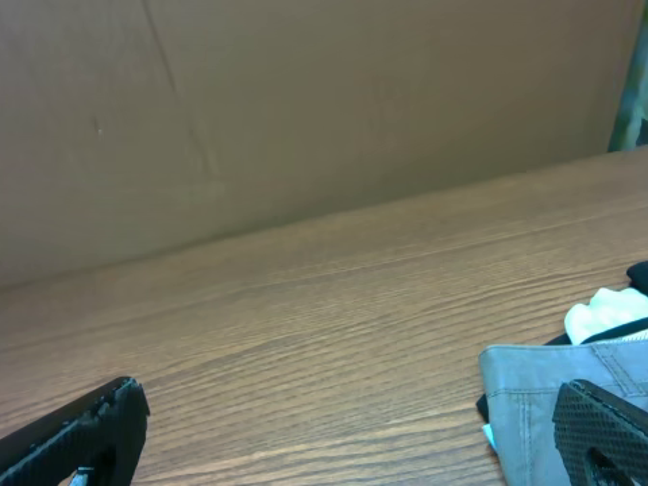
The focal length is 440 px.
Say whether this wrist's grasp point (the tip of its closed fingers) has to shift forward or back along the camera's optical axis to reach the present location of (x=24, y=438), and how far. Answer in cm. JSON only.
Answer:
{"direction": "back", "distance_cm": 2.7}

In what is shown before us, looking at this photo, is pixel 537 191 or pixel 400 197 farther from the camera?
pixel 400 197

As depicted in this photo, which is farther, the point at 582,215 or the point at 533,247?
the point at 582,215

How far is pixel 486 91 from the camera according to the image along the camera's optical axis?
60.3 centimetres

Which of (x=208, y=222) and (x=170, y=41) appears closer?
(x=170, y=41)

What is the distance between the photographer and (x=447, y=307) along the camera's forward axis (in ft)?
1.301

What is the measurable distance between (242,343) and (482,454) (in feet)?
0.771

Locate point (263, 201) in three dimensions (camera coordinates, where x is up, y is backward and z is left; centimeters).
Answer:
(5.8, -62.7, 8.4)

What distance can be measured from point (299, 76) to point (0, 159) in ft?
1.207

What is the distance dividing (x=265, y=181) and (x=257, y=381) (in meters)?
0.314

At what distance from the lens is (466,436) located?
28.0 cm

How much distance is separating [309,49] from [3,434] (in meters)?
0.488

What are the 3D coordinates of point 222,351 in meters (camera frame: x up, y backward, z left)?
(-0.101, -0.416, 0.094)

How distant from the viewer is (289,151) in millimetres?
592

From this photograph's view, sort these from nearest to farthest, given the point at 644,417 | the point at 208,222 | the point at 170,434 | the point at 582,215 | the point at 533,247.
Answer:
the point at 644,417 → the point at 170,434 → the point at 533,247 → the point at 582,215 → the point at 208,222

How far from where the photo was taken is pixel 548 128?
0.661m

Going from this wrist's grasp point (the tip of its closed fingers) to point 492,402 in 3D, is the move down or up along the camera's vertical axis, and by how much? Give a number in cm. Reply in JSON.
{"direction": "down", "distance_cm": 6.4}

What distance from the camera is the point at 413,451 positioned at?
28.0 centimetres

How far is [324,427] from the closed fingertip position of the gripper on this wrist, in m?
0.239

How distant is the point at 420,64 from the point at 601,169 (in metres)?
0.287

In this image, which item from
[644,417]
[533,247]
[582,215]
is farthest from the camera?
[582,215]

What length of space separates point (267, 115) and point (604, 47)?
50.4cm

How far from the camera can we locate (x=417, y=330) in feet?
1.247

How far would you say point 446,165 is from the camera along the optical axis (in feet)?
2.128

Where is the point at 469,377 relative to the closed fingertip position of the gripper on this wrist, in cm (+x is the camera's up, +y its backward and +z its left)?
(-6.6, -22.6, -10.3)

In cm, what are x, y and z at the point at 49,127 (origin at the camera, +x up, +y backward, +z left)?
(13.4, -52.2, 31.6)

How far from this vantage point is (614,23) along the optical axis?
0.600 metres
